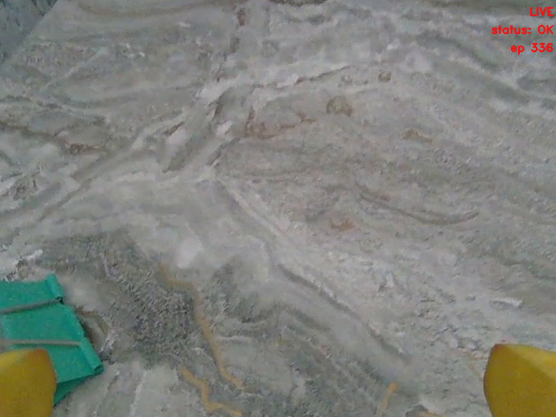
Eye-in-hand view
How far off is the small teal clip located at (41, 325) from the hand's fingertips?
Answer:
approx 10.6 centimeters
